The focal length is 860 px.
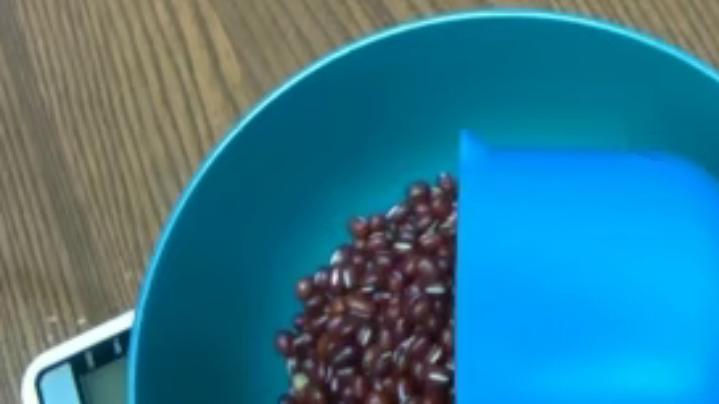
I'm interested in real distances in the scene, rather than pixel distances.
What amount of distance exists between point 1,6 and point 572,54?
251 mm

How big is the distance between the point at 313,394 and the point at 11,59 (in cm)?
20.4

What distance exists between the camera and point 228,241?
22.3 cm

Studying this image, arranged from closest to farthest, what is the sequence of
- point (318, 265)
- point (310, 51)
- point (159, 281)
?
point (159, 281), point (318, 265), point (310, 51)

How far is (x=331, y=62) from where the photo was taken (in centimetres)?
21.5

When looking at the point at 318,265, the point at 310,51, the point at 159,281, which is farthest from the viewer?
the point at 310,51

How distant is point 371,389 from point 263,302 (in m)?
0.04

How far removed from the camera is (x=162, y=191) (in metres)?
0.33

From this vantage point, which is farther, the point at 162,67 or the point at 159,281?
the point at 162,67

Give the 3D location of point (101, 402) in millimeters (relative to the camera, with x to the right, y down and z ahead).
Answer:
(-82, 65, 287)

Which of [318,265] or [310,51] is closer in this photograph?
[318,265]

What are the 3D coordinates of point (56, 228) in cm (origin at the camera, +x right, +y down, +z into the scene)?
(-10.8, 1.1, 33.1)

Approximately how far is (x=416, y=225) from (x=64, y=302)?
142 mm

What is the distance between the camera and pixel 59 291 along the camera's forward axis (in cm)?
32.2

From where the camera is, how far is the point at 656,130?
0.716ft

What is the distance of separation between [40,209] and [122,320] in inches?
2.63

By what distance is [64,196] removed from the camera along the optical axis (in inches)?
13.18

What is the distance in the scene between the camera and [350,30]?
1.101ft

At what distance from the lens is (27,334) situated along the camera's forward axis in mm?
319

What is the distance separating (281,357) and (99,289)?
0.11 m

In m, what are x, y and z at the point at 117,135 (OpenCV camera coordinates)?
(-0.088, -0.024, 0.339)

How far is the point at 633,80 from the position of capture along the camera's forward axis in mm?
210
